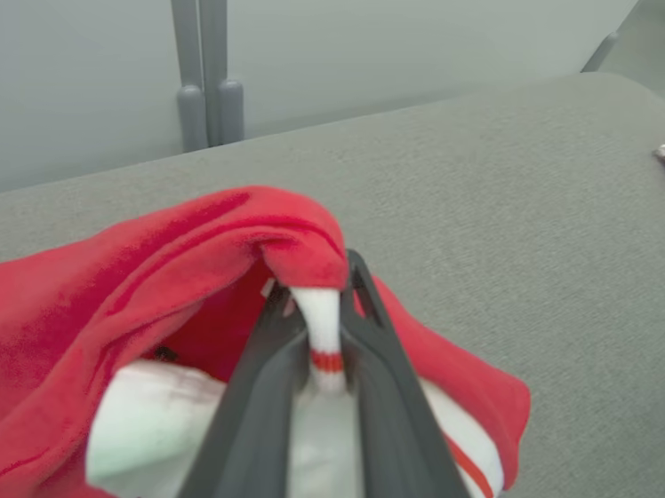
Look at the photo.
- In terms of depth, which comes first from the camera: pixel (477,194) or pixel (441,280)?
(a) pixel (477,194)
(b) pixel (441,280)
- b
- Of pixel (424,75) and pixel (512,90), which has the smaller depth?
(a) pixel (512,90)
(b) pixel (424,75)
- a
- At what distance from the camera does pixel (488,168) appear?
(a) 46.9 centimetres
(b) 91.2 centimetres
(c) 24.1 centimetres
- a
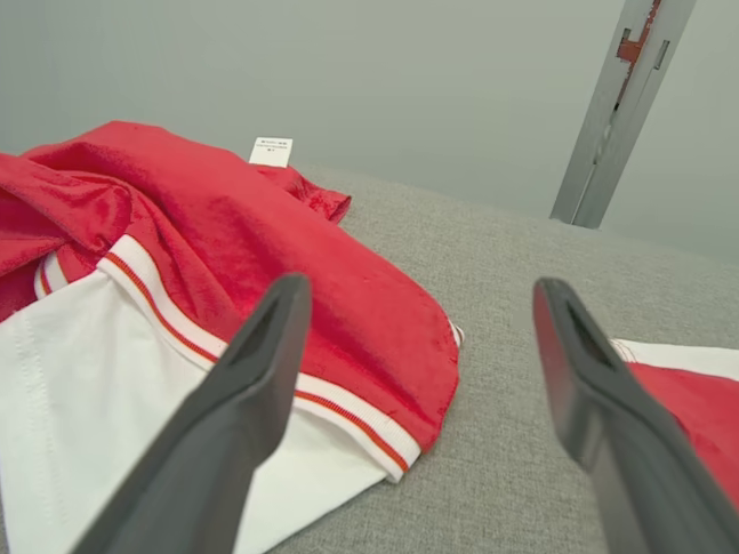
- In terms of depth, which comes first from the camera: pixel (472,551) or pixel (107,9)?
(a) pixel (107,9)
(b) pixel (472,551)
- b
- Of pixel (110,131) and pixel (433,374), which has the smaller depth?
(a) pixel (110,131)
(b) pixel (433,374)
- b
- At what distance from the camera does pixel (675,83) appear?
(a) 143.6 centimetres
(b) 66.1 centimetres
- b
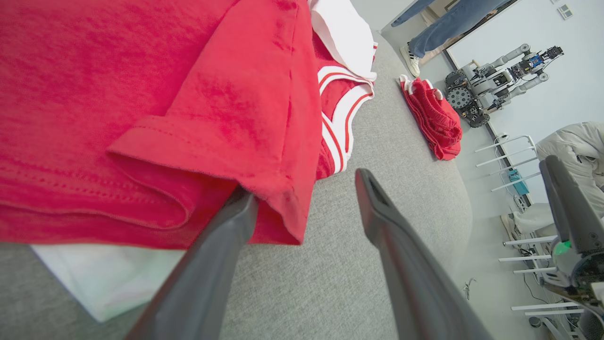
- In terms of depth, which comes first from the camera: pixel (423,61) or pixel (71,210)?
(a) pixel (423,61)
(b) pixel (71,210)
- b
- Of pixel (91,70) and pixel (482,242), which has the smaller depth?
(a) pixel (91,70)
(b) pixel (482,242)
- a
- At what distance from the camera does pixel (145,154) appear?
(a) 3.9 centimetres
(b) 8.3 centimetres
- b
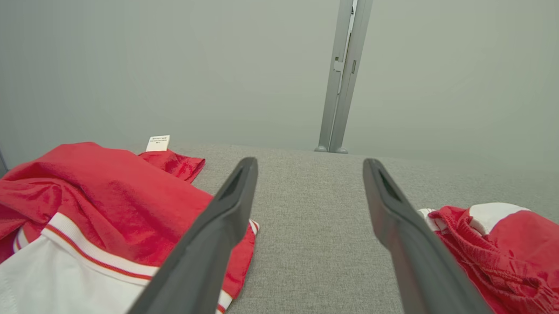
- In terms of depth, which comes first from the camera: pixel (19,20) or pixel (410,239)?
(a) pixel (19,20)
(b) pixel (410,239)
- b
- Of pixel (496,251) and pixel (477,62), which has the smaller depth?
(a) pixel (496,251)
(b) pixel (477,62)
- a
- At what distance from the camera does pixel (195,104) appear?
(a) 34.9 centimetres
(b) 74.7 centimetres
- b
